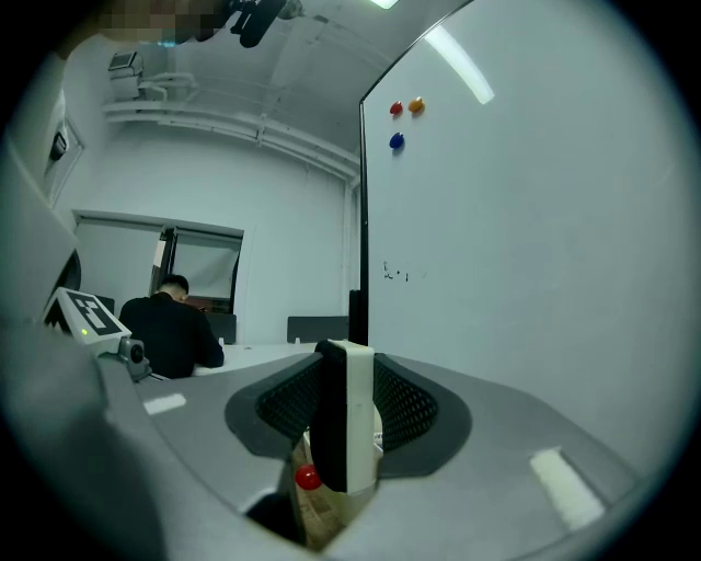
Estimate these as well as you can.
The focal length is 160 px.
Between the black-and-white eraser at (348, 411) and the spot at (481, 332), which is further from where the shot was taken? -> the spot at (481, 332)
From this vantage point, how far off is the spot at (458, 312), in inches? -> 5.3 in
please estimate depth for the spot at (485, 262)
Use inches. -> 4.7 in
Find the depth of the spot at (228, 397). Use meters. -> 0.046 m
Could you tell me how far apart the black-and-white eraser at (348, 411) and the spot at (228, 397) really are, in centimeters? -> 7.5 cm
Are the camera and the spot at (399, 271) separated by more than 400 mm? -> no
